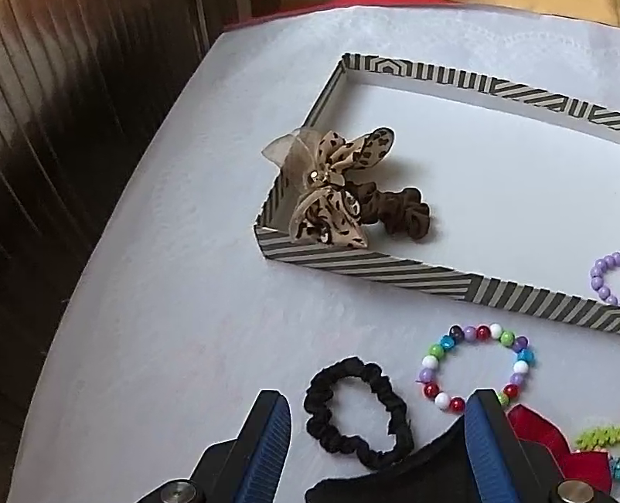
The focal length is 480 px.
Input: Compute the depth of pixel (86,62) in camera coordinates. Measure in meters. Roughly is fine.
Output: Pixel (86,62) appears at a camera distance of 0.45 m.
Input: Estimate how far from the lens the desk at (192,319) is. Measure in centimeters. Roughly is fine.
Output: The desk at (192,319) appears at a camera distance of 32 cm.
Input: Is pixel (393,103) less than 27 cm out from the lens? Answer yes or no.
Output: No
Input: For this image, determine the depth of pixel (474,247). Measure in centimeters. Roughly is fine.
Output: Pixel (474,247) has a depth from the camera of 34 cm.
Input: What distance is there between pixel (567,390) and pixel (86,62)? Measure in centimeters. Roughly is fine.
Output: Straight-line distance, pixel (567,390) to pixel (86,62): 54 cm.
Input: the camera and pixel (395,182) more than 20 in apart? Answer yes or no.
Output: No
